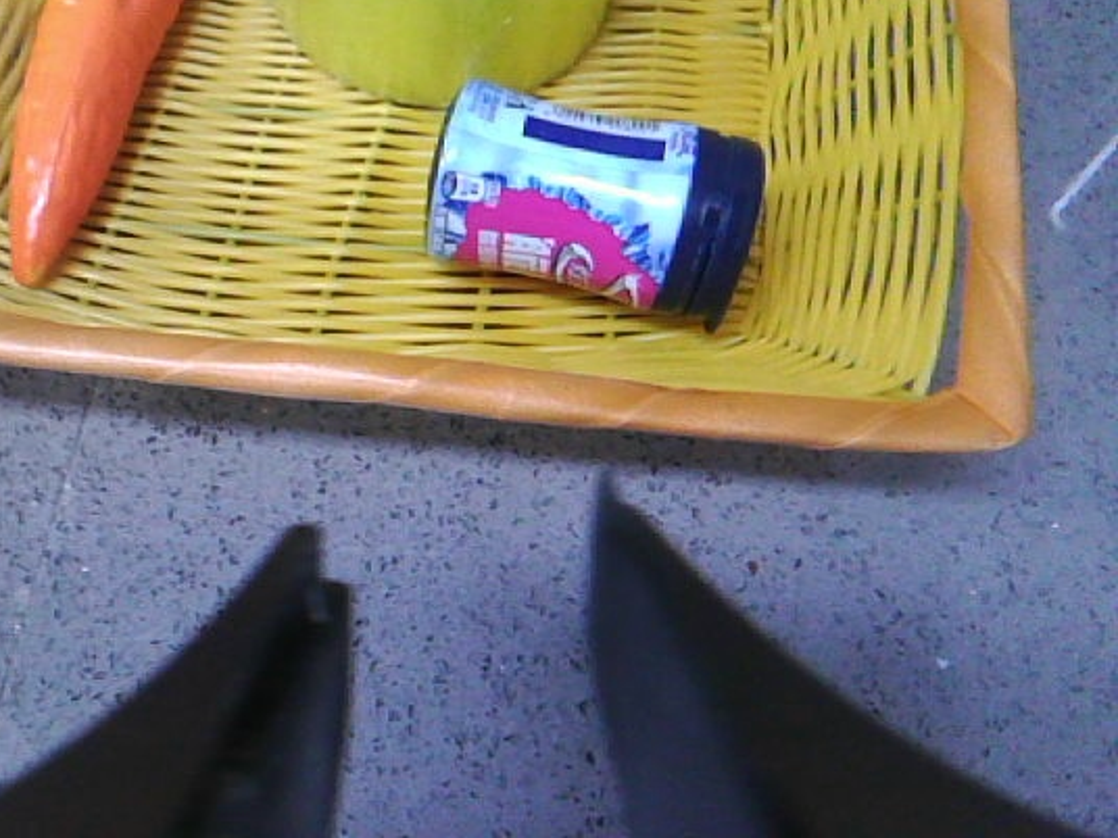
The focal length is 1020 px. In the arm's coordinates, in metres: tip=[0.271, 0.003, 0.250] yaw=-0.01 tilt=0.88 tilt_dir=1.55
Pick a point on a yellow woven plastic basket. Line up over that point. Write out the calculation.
Yellow woven plastic basket: pixel (868, 151)
Going straight down, the gripper lands at: (465, 753)
Error right in the image ≈ 0.108 m
Error up in the image ≈ 0.139 m
Image right, in the arm's axes = (cos(yaw), sin(yaw)) = (cos(-0.01), sin(-0.01)) = (1.000, -0.010)
Image up, in the arm's axes = (-sin(yaw), cos(yaw)) = (0.010, 1.000)
Move = error right * image right + error up * image up = 0.108 * (1.000, -0.010) + 0.139 * (0.010, 1.000) = (0.109, 0.138) m
Target = tip + move = (0.271, 0.003) + (0.109, 0.138) = (0.380, 0.141) m
Length of the move = sqrt(0.109^2 + 0.138^2) = 0.176 m
Already lined up (within 0.02 m)? 0.176 >= 0.02, so no
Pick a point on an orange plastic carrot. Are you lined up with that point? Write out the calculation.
Orange plastic carrot: pixel (101, 36)
Going straight down, the gripper lands at: (465, 753)
Error right in the image ≈ -0.098 m
Error up in the image ≈ 0.181 m
Image right, in the arm's axes = (cos(yaw), sin(yaw)) = (cos(-0.01), sin(-0.01)) = (1.000, -0.010)
Image up, in the arm's axes = (-sin(yaw), cos(yaw)) = (0.010, 1.000)
Move = error right * image right + error up * image up = -0.098 * (1.000, -0.010) + 0.181 * (0.010, 1.000) = (-0.096, 0.182) m
Target = tip + move = (0.271, 0.003) + (-0.096, 0.182) = (0.175, 0.185) m
Length of the move = sqrt((-0.096)^2 + 0.182^2) = 0.206 m
Lined up (within 0.02 m)? 0.206 >= 0.02, so no
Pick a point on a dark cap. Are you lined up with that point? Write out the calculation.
Dark cap: pixel (714, 228)
Going straight down, the gripper lands at: (465, 753)
Error right in the image ≈ 0.061 m
Error up in the image ≈ 0.108 m
Image right, in the arm's axes = (cos(yaw), sin(yaw)) = (cos(-0.01), sin(-0.01)) = (1.000, -0.010)
Image up, in the arm's axes = (-sin(yaw), cos(yaw)) = (0.010, 1.000)
Move = error right * image right + error up * image up = 0.061 * (1.000, -0.010) + 0.108 * (0.010, 1.000) = (0.062, 0.107) m
Target = tip + move = (0.271, 0.003) + (0.062, 0.107) = (0.333, 0.110) m
Length of the move = sqrt(0.062^2 + 0.107^2) = 0.124 m
Lined up (within 0.02 m)? 0.124 >= 0.02, so no
